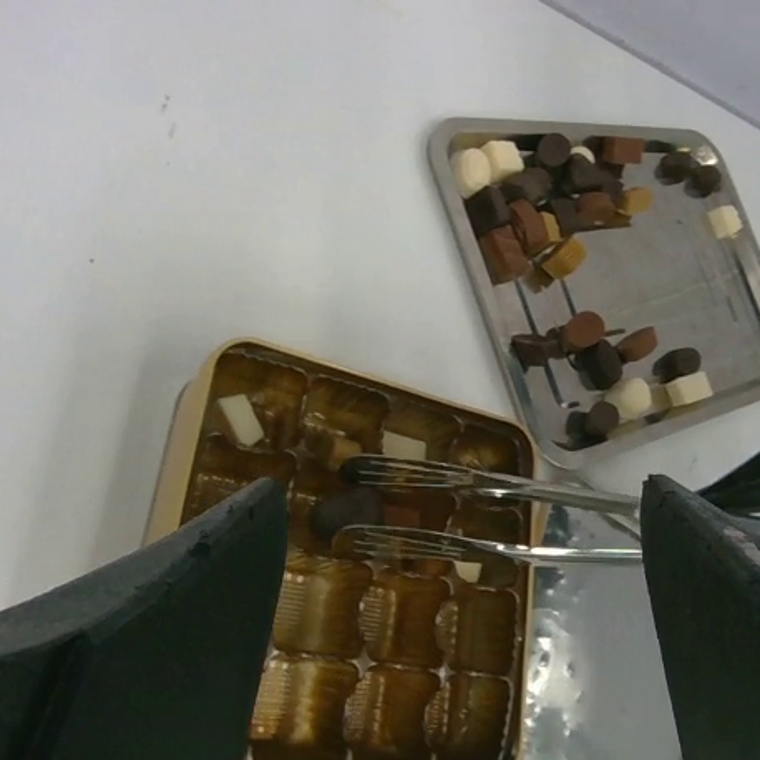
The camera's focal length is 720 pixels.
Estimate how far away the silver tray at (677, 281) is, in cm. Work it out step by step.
True span: about 25.7 cm
Edges: (561, 124), (674, 430)
Apparent span = sqrt((674 - 561)^2 + (430 - 124)^2) = 326 px
Depth = focal length * true span / apparent span = 720 * 25.7 / 326 = 56.8 cm
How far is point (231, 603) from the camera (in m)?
0.111
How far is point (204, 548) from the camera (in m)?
0.103
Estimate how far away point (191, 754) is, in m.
0.096
